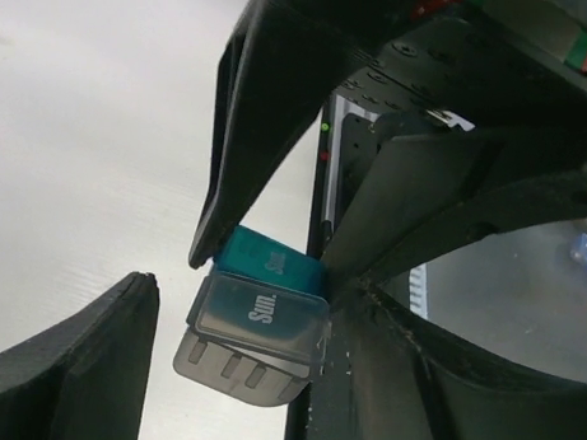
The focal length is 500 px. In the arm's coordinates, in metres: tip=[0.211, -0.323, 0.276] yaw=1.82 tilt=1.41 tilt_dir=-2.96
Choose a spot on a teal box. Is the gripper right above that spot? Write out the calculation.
Teal box: pixel (252, 256)
Spot straight below the gripper: (244, 290)
Offset right in the image ≈ 0.006 m
Offset up in the image ≈ 0.016 m
Image right, in the arm's axes = (cos(yaw), sin(yaw)) = (cos(1.82), sin(1.82)) = (-0.247, 0.969)
Image up, in the arm's axes = (-sin(yaw), cos(yaw)) = (-0.969, -0.247)
Move = offset right × image right + offset up × image up = 0.006 × (-0.247, 0.969) + 0.016 × (-0.969, -0.247) = (-0.017, 0.002) m
New position = tip + move = (0.211, -0.323) + (-0.017, 0.002) = (0.194, -0.321) m
Distance to move = √((-0.017)² + 0.002²) = 0.017 m
Lined up (within 0.02 m)? 0.017 < 0.02, so yes
